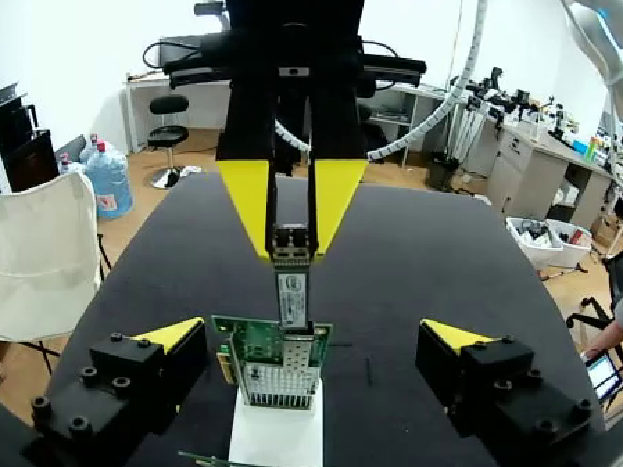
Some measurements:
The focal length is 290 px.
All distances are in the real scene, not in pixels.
Judging from the image, how far is the point at (336,306) from the point at (143,153)? Roughly is fine.

286 cm

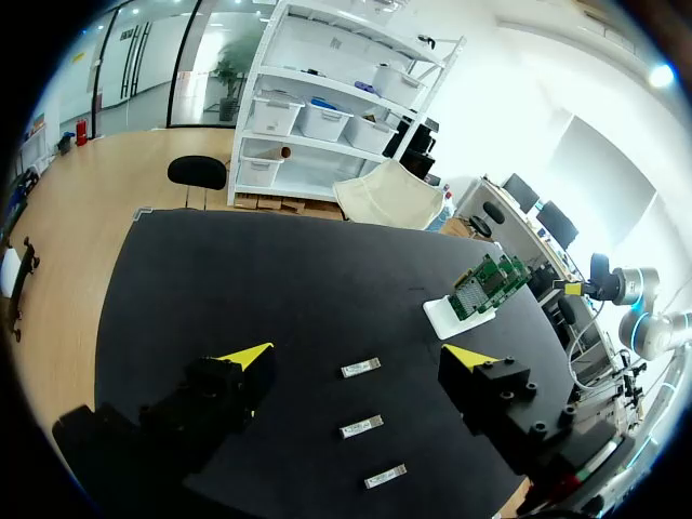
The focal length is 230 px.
Judging from the image, how far is the point at (327,275) from the point at (542,177)? Roughly is fine.

353 cm

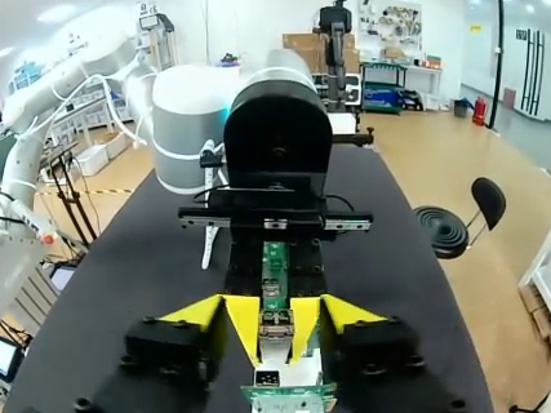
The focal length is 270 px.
Judging from the image, how far is the point at (248,112) from the point at (312,394)? Roughly is fine.

18 cm

